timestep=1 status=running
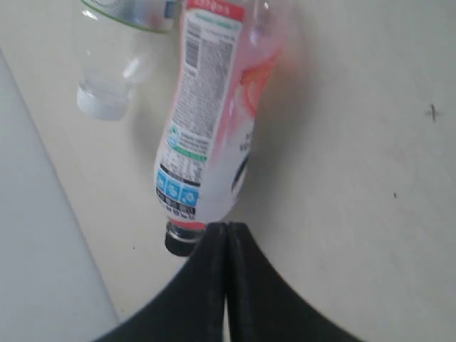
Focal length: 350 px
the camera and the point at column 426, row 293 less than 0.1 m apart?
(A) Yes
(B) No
(B)
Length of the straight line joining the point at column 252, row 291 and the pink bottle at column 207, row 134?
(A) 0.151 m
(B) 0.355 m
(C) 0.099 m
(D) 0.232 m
(A)
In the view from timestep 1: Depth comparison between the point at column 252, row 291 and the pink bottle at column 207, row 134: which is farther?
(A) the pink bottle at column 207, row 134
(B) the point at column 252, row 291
(A)
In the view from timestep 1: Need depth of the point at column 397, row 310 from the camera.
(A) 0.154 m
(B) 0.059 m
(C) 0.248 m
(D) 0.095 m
(C)
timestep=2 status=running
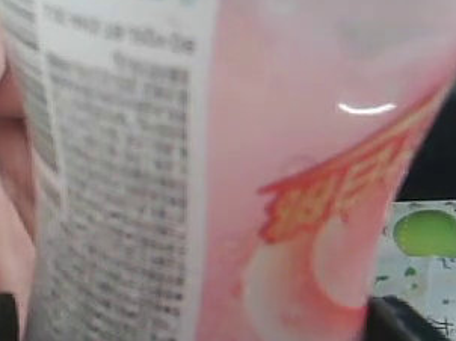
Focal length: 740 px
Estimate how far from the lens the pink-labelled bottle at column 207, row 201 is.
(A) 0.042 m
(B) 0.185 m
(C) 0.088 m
(C)
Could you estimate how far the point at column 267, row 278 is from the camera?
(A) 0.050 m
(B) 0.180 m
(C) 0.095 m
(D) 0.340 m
(C)
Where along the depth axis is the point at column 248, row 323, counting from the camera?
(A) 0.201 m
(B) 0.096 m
(B)
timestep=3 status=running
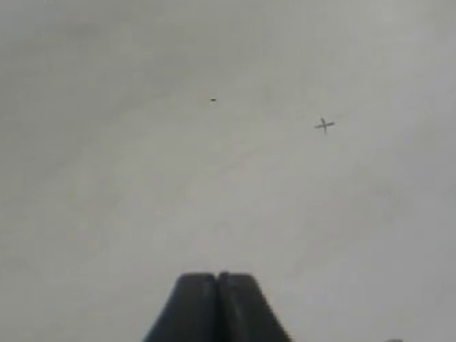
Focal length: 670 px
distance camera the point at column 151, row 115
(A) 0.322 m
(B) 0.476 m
(A)
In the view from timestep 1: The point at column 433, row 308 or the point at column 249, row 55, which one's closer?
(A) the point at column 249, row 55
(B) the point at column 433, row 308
(A)
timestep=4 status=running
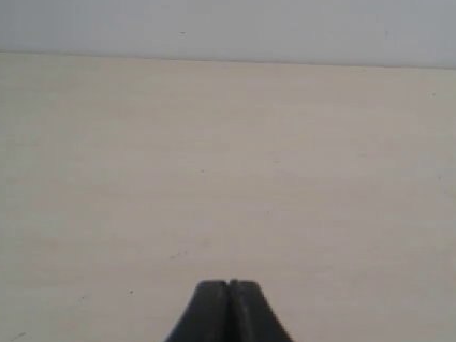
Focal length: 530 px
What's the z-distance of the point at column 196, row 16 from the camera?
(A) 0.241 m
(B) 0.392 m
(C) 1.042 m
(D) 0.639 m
(D)
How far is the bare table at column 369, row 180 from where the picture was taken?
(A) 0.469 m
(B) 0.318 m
(A)
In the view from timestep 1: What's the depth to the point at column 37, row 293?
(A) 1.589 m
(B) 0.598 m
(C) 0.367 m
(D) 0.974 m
(C)
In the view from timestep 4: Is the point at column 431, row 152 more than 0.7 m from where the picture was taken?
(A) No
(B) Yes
(A)
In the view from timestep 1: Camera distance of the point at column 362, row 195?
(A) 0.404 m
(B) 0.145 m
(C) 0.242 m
(C)
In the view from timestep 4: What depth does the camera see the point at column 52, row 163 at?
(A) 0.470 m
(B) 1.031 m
(A)
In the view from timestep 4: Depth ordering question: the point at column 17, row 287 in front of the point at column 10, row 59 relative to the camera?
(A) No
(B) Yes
(B)
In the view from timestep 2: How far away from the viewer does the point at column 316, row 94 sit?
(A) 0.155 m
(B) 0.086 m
(B)
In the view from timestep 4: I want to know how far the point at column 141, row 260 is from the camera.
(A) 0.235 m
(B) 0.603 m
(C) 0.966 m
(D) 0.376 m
(D)
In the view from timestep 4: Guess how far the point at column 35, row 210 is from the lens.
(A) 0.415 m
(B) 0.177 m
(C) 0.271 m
(A)
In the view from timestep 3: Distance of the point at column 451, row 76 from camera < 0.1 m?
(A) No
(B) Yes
(A)
